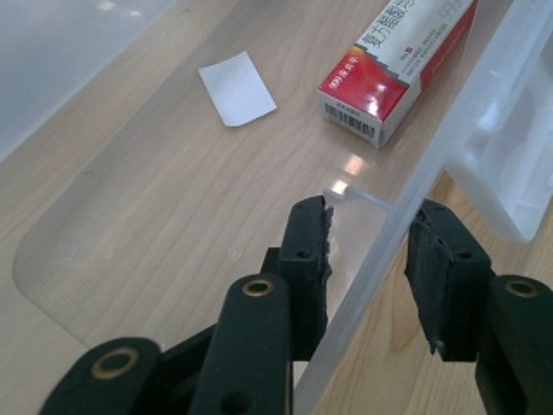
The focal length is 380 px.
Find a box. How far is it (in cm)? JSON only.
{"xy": [374, 83], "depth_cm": 19.3}
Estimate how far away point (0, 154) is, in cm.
22.6
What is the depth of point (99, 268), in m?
0.193
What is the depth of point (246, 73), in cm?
23.3
